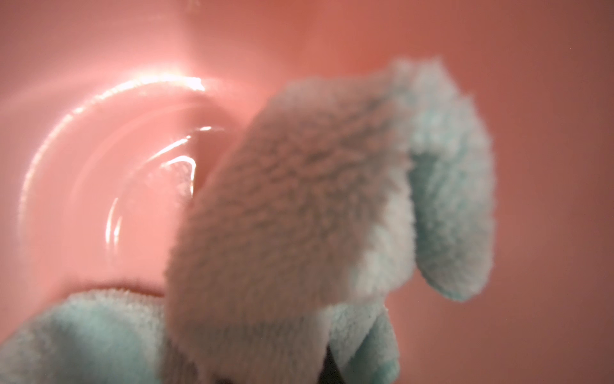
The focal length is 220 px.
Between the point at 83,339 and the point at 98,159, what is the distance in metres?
0.063

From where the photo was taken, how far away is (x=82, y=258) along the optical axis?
88 mm

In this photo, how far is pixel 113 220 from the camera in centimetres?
9.0

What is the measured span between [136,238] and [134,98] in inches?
2.15

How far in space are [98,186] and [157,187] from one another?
0.020 meters

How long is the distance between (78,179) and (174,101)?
0.150ft

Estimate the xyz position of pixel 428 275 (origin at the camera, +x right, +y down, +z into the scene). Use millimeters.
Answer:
(48, 30, 79)

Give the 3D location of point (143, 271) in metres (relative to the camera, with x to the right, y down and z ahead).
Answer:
(-0.070, 0.035, 0.097)

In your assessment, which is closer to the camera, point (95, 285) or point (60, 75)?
point (60, 75)

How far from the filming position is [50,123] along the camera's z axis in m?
0.072

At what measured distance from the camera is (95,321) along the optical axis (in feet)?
0.267

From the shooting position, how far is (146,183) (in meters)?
0.092

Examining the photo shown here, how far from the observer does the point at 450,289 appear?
7.6 centimetres

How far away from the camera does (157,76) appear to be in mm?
80

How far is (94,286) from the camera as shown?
90mm

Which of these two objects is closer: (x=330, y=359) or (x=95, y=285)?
(x=330, y=359)

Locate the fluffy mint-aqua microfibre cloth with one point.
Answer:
[298, 206]
